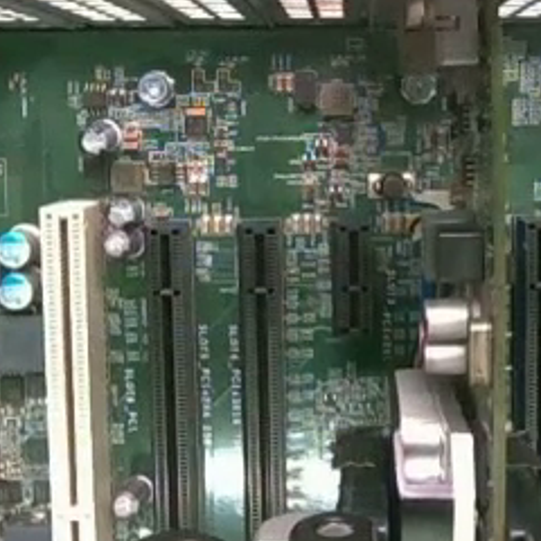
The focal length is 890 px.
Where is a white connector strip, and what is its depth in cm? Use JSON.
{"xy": [73, 226], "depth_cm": 18.5}
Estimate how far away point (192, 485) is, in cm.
20.1
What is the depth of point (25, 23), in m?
0.185
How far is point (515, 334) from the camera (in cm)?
20.0
